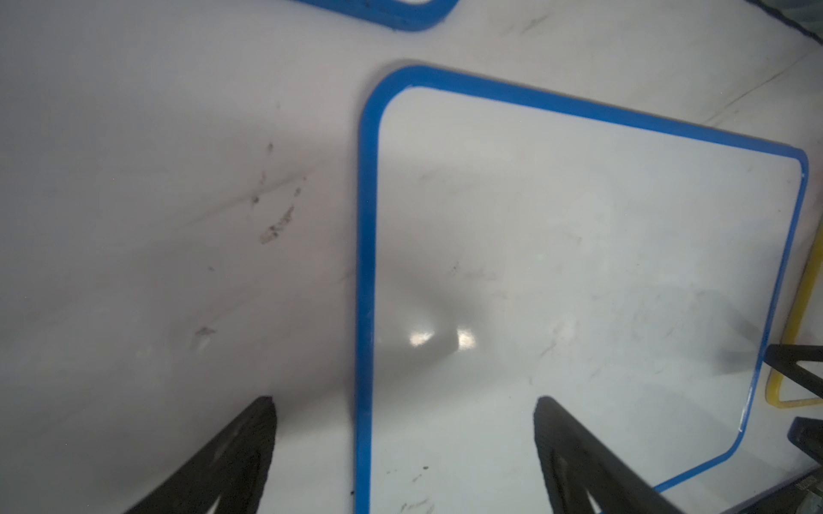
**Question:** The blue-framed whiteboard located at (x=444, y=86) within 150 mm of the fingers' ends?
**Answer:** Yes.

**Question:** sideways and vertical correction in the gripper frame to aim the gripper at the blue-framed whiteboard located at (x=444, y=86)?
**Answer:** Right: 12 mm, up: 90 mm.

